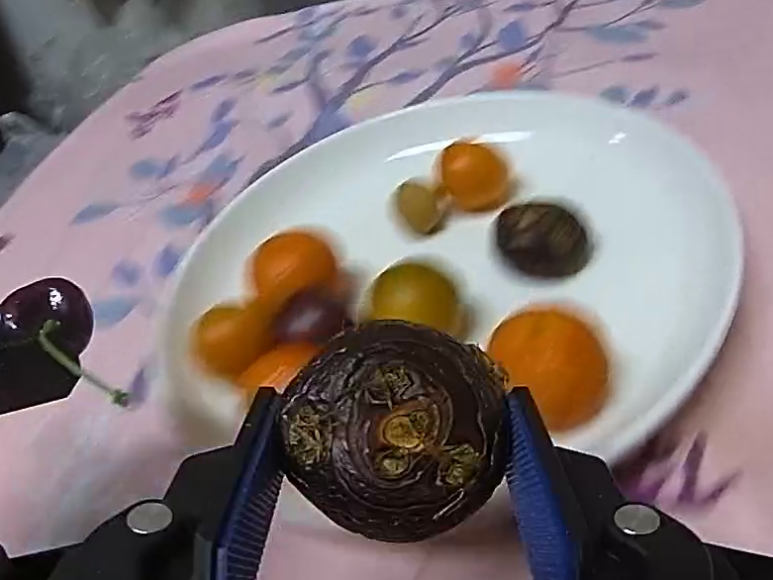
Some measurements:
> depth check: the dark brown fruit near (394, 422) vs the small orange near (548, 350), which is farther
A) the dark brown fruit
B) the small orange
B) the small orange
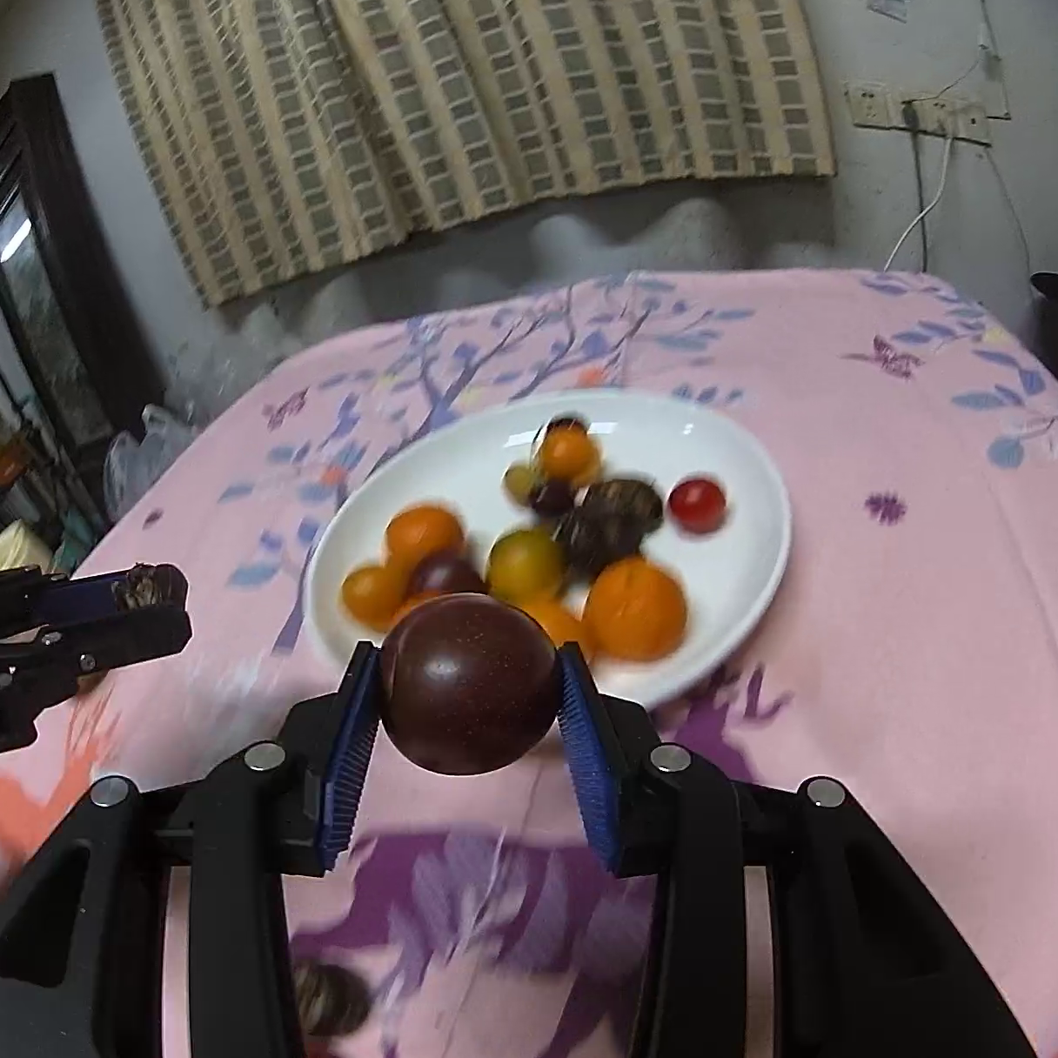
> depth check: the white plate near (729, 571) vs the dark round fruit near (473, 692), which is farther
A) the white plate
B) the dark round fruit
A) the white plate
